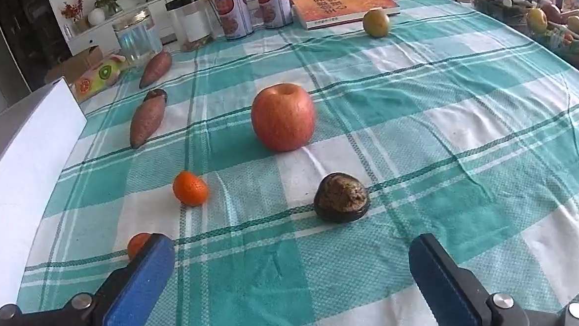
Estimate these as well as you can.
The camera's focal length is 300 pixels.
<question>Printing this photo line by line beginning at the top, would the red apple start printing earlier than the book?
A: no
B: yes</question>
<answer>A</answer>
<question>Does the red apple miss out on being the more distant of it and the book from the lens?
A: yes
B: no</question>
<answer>A</answer>
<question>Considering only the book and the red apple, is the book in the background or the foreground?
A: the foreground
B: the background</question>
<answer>B</answer>
